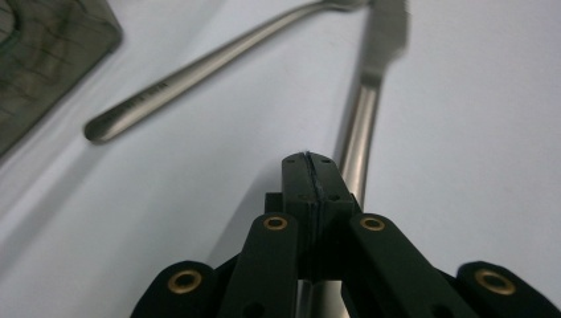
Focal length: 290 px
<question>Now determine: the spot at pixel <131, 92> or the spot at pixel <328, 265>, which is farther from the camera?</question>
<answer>The spot at pixel <131, 92>.</answer>
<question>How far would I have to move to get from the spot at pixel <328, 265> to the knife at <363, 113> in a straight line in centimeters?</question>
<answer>7.3 centimetres.</answer>
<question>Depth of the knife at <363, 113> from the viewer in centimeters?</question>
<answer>12.6 centimetres.</answer>
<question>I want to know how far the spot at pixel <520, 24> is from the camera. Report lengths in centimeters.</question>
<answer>15.2 centimetres.</answer>
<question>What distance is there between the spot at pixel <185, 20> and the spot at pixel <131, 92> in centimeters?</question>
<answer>4.7 centimetres.</answer>
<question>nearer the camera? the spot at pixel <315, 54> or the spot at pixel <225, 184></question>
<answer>The spot at pixel <225, 184>.</answer>
